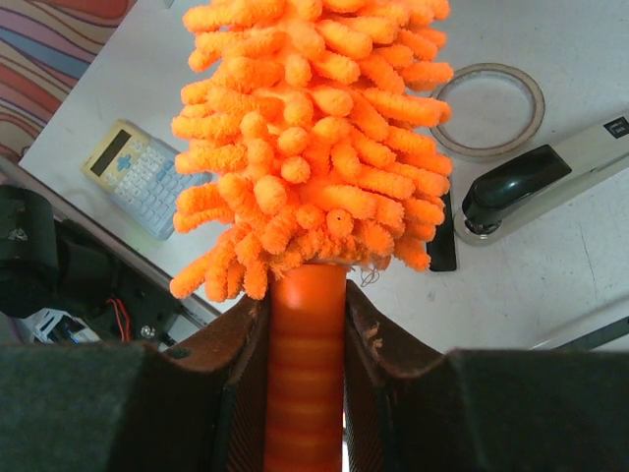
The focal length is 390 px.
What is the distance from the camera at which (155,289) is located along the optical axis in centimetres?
37.0

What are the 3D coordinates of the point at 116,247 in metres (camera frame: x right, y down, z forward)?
(-0.209, 0.008, 0.412)

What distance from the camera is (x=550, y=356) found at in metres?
0.035

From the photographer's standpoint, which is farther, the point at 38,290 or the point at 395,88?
the point at 38,290

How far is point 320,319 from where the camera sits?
0.117 meters

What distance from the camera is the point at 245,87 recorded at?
0.112 meters

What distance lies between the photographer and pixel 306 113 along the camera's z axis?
0.111 m

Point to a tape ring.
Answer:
(488, 109)

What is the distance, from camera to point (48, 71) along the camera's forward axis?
55.2 centimetres

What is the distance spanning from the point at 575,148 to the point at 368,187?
0.211 meters

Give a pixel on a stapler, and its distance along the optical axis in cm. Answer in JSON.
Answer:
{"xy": [550, 188], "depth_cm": 25.8}

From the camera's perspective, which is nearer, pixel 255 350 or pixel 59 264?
pixel 255 350

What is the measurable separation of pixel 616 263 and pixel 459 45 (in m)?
0.231

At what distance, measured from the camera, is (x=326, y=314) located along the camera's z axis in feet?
0.387

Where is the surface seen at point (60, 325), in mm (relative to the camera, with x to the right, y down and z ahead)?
(-265, 90, 404)

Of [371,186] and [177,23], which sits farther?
[177,23]

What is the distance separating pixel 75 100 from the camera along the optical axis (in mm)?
519

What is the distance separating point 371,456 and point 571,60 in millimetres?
375

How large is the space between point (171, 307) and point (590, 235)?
347 mm
